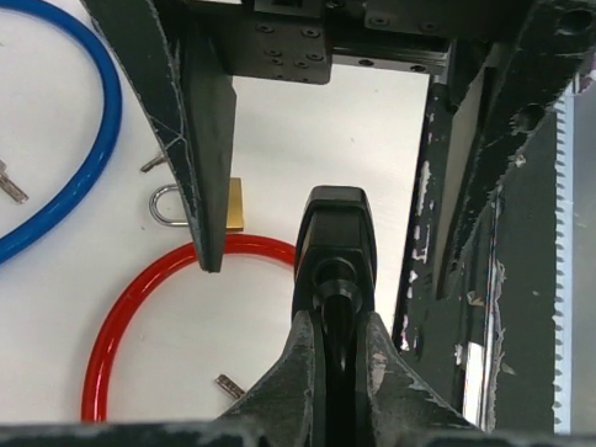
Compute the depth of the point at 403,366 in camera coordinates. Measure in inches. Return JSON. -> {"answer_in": 3.9}
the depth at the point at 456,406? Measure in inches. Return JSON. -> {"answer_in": 13.0}
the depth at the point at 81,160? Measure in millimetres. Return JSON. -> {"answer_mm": 360}
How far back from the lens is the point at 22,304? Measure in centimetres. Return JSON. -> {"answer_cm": 31.8}
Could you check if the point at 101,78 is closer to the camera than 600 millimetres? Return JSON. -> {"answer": true}
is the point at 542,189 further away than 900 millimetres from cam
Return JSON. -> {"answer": false}
